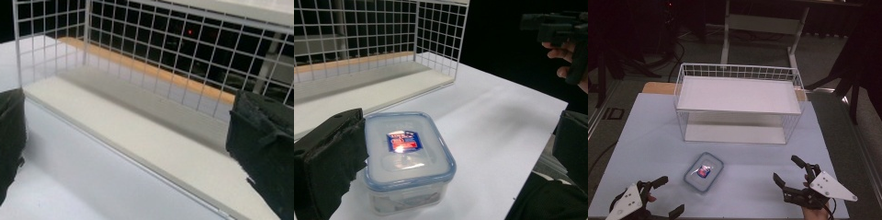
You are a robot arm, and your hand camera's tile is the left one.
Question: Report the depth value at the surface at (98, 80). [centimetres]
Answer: around 49.3 centimetres

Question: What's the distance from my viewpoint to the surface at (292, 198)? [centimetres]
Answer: around 7.2 centimetres

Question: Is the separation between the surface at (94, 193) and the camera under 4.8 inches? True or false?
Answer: false

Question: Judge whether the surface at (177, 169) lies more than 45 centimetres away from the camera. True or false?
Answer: false

